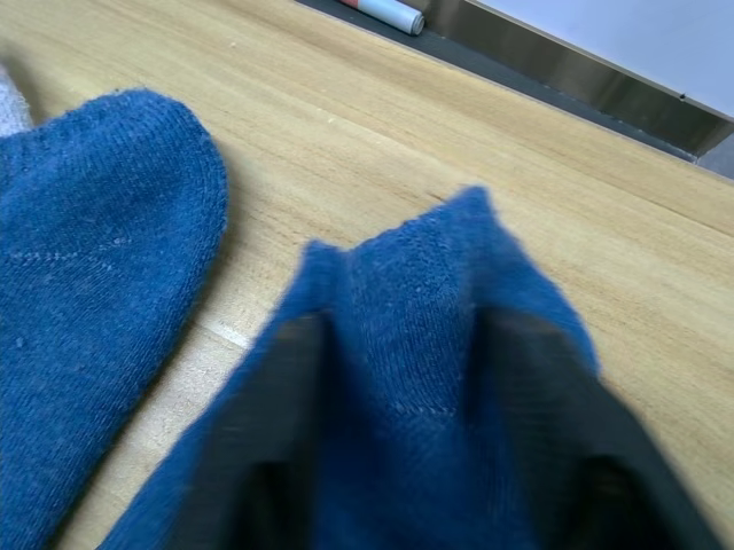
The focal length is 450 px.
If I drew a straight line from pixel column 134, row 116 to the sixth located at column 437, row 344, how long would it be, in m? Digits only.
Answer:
0.095
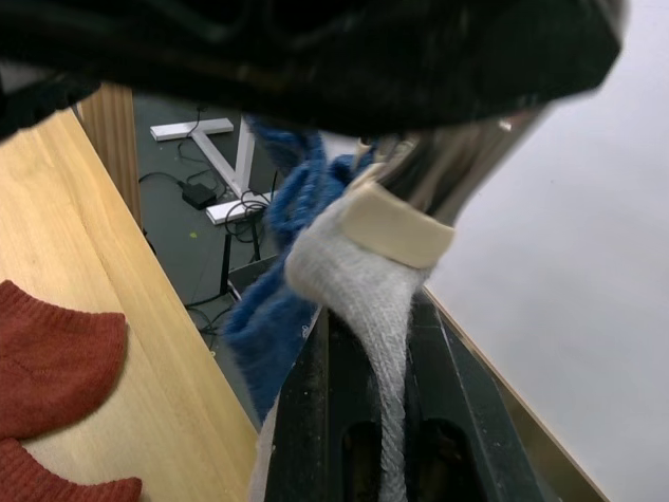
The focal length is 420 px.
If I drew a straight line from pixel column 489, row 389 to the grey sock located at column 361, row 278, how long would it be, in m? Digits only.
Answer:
0.025
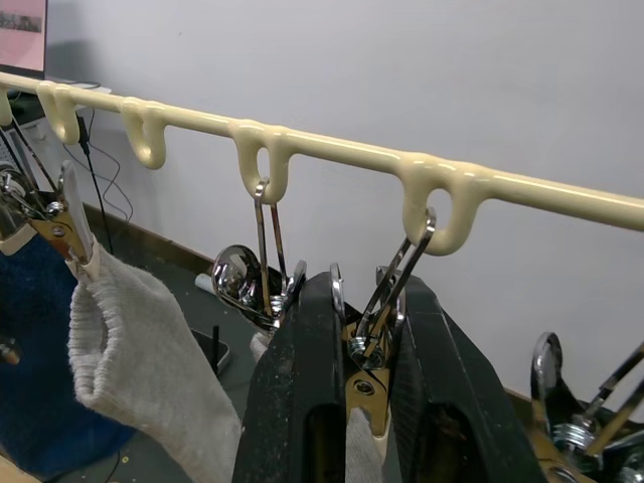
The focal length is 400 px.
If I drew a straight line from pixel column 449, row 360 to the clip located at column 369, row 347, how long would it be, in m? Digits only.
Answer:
0.018
